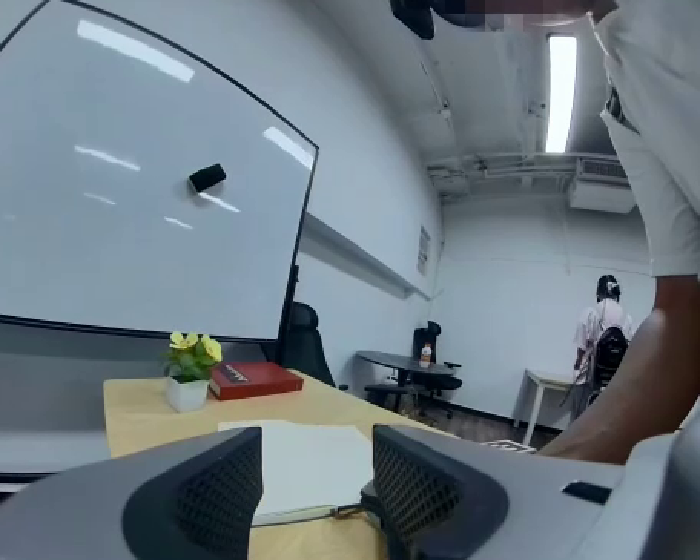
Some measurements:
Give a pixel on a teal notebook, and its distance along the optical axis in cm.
not visible

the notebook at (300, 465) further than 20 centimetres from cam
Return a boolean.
true

